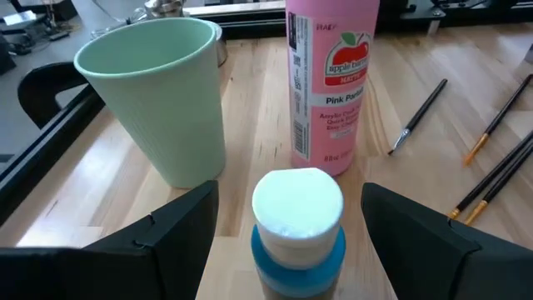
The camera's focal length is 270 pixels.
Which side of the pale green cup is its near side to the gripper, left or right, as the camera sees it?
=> Right.
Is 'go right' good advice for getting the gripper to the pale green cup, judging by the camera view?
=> No.
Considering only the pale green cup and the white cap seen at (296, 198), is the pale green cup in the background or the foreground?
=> The background.
